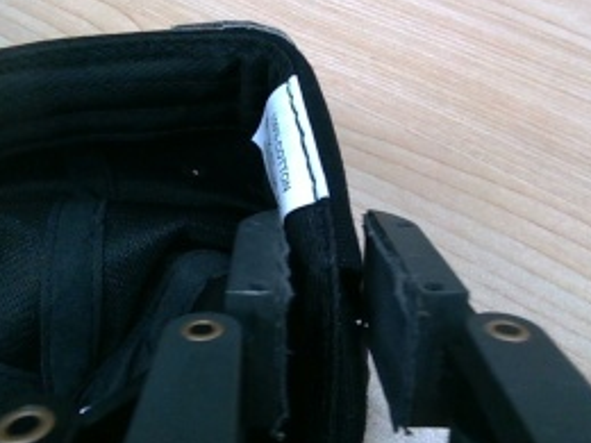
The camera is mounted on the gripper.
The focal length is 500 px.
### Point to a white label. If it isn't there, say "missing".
(289, 146)

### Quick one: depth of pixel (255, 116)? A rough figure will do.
Approximately 0.14 m.

